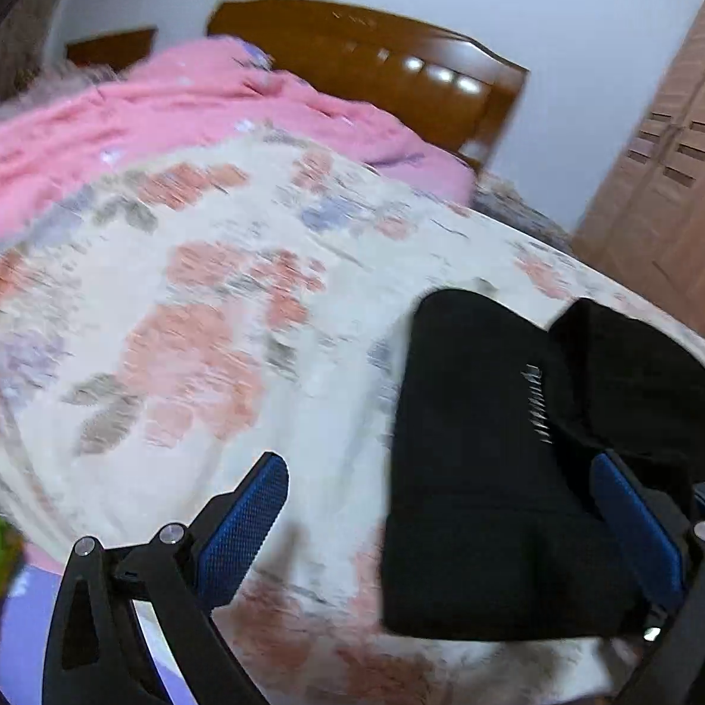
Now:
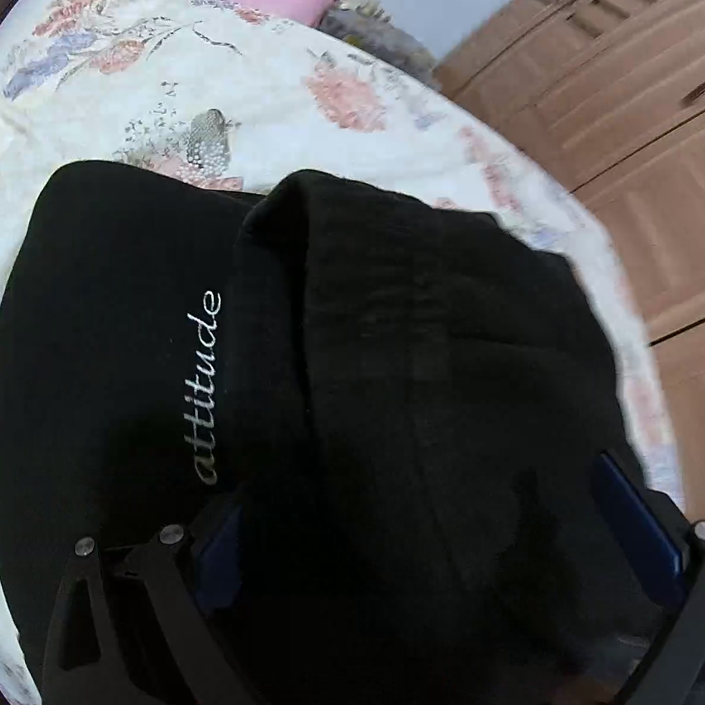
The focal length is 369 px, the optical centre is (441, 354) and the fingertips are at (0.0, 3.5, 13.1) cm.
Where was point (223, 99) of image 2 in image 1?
[478, 272]
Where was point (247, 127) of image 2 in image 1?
[501, 292]
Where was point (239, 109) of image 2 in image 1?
[491, 280]
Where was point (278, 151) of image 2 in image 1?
[523, 310]
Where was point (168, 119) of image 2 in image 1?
[454, 280]
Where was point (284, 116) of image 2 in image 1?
[516, 287]
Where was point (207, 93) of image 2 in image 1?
[465, 266]
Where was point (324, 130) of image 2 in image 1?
[541, 298]
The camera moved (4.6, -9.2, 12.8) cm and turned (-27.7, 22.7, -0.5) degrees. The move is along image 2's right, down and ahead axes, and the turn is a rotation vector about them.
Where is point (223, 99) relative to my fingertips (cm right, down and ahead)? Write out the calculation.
Same point in image 1: (478, 272)
Lens distortion: too large to triangulate
Depth by eye ≈ 17.4 cm
Right of the camera ≈ -15.0 cm
Down from the camera ≈ -17.6 cm
Offset = (right, down, depth) - fingertips = (-15.0, -17.6, 17.4) - (0.0, 3.5, 13.1) = (-15.0, -21.1, 4.3) cm
Would the fingertips close on that exact spot? no
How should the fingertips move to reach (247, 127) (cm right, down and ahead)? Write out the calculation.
Same point in image 1: (501, 292)
Lens distortion: too large to triangulate
Depth by eye ≈ 18.2 cm
Right of the camera ≈ -12.7 cm
Down from the camera ≈ -14.8 cm
Offset = (right, down, depth) - fingertips = (-12.7, -14.8, 18.2) - (0.0, 3.5, 13.1) = (-12.7, -18.3, 5.1) cm
Would the fingertips close on that exact spot? no
